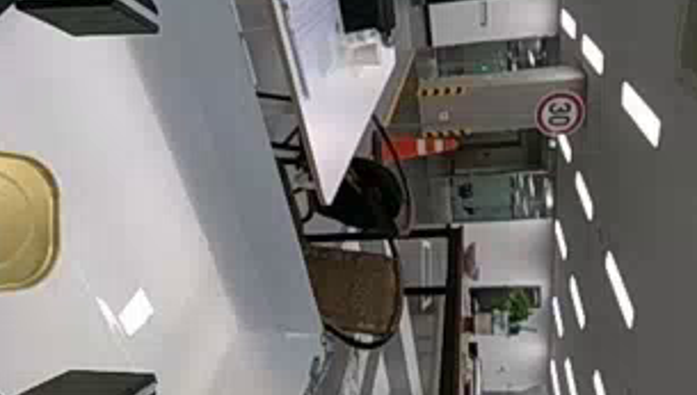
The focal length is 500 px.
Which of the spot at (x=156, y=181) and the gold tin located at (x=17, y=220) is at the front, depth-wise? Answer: the gold tin located at (x=17, y=220)
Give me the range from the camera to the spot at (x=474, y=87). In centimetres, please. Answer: 605.6 centimetres
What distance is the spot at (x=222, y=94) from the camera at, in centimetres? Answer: 36.9 centimetres
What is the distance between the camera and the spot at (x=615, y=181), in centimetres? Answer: 557.6 centimetres
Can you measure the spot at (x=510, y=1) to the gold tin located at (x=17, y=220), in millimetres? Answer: 9594 millimetres
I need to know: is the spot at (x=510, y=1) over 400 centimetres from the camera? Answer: yep
